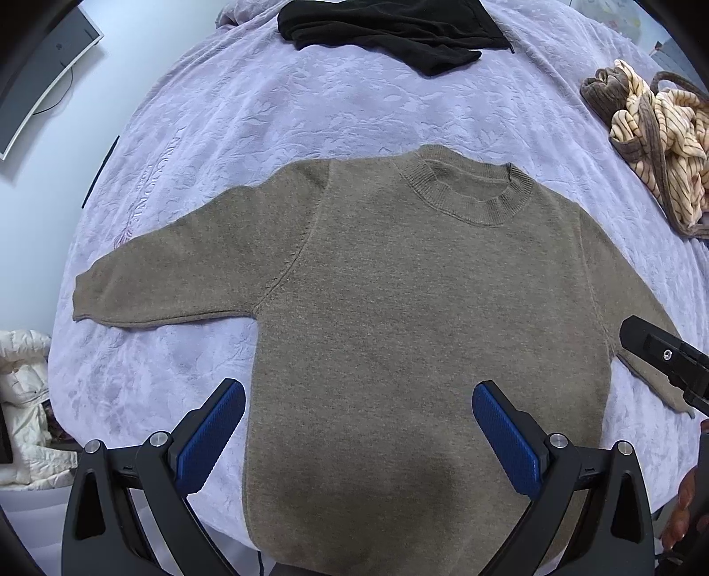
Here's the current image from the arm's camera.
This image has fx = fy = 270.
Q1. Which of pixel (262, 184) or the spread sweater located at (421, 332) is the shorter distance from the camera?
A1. The spread sweater located at (421, 332)

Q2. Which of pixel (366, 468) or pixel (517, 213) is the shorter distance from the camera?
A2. Pixel (366, 468)

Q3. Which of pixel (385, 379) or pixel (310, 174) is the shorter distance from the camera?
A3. Pixel (385, 379)

